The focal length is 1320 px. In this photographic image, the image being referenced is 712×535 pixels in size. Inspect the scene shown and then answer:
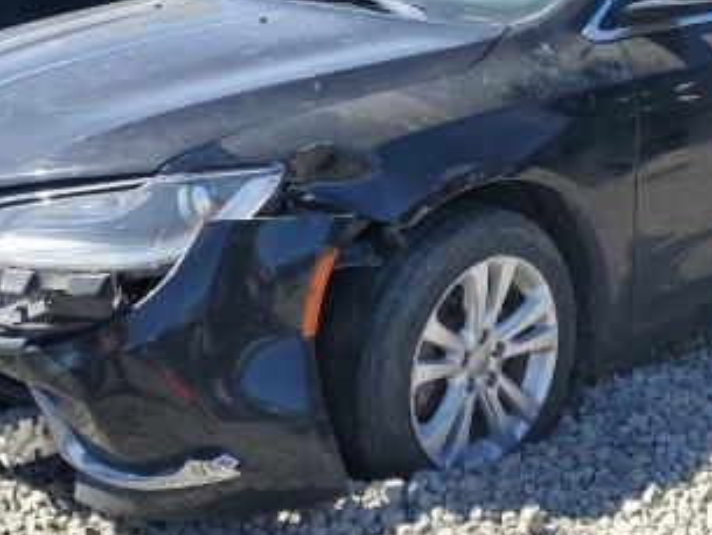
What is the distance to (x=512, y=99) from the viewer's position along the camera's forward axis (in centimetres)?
337

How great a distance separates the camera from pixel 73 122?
10.3 feet

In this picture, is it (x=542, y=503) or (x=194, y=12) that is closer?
(x=542, y=503)

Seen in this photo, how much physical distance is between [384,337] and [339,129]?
498 millimetres

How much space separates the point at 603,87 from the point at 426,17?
54 cm

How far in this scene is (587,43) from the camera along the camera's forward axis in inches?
141

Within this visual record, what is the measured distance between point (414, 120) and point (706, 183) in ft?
3.60

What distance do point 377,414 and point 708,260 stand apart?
51.8 inches

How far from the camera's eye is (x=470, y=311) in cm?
332

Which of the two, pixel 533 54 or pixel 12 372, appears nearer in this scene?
pixel 12 372

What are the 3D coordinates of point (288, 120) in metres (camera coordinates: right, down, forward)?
(-0.16, -0.34, 3.09)

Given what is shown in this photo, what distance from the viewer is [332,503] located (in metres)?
3.13

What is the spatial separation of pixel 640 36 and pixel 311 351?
4.68 ft

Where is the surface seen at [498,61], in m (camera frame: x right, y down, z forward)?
(0.37, -0.54, 3.43)

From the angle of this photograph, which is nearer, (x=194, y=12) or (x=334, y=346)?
(x=334, y=346)

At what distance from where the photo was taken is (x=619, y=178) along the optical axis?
3.58m

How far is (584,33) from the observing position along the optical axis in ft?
11.8

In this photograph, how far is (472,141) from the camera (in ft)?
10.7

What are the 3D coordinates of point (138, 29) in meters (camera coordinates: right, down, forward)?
(-0.63, -0.69, 3.84)

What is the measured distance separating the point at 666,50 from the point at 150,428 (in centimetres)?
184

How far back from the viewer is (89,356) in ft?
9.34
